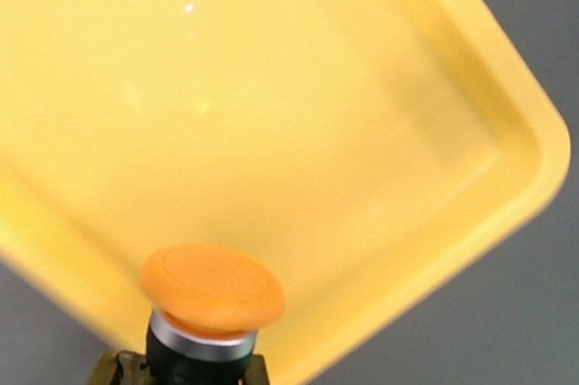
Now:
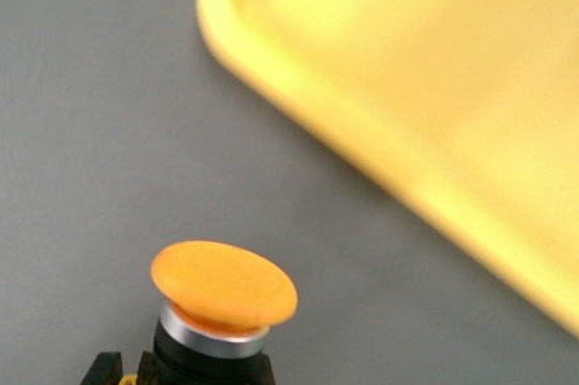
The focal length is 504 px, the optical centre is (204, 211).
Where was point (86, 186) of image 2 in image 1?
out of view
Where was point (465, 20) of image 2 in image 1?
[86, 103]
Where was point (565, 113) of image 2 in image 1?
[184, 199]
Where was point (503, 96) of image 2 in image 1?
[126, 176]
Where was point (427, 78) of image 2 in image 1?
[55, 149]
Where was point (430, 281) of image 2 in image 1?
[75, 324]
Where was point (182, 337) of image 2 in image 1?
moved
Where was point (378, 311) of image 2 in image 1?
[30, 343]
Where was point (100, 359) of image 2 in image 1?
on the gripper
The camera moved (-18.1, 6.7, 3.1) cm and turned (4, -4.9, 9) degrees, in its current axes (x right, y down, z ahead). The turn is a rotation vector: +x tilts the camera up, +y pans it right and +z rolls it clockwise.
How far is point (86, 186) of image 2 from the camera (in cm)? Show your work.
In image 1: out of view, so can't triangulate
Estimated depth ≈ 28.7 cm
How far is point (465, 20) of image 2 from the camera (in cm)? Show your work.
In image 1: (86, 103)
Lens distortion: small
Corrected for the turn = (86, 103) rotated by (-4, 4.9, -9) degrees = (119, 157)
Parallax in x = 119 - 465 = -346 px
Pixels from centre = 119 - 204 = -85 px
Depth = (focal length × move right - pixels from centre × move ahead) / parallax = (504 × (-18.1) - (-85) × 3.1) / (-346) = (-9122.4 - (-263.5)) / (-346) = -8858.9 / (-346) = 25.6 cm
